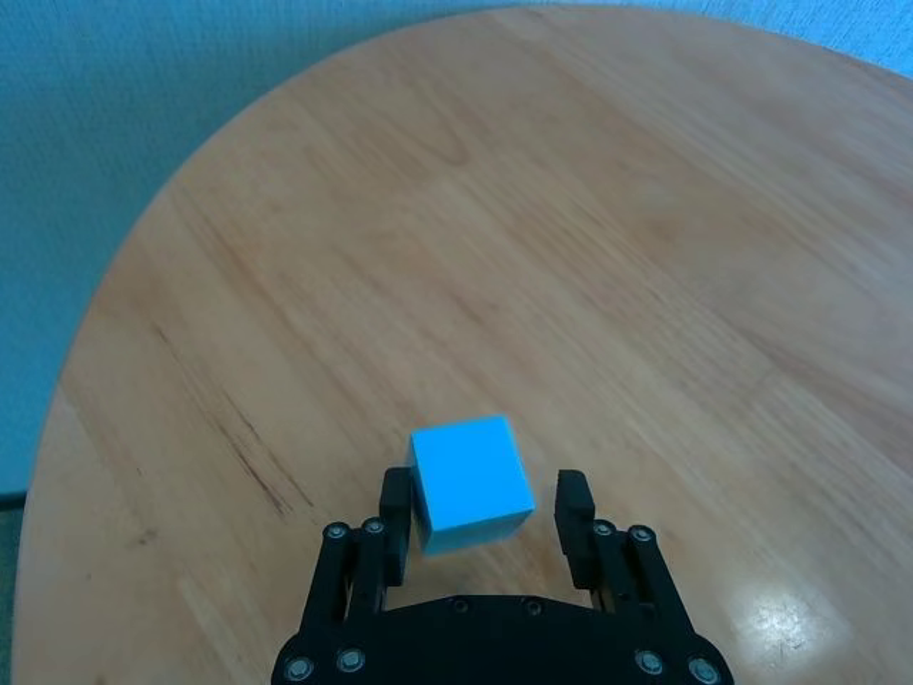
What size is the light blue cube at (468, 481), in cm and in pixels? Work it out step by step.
Actual span ≈ 3.8 cm
Edges: (457, 422), (481, 543)
Apparent span = sqrt((481 - 457)^2 + (543 - 422)^2) = 123 px
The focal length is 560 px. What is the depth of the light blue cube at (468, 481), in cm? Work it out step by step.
Distance from the camera = focal length * actual span / apparent span = 560 * 3.8 / 123 = 17.3 cm
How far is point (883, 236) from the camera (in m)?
0.292
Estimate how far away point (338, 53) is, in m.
0.312
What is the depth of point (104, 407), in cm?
18.7
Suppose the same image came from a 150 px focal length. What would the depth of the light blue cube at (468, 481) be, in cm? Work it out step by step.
Distance from the camera = focal length * actual span / apparent span = 150 * 3.8 / 123 = 4.6 cm
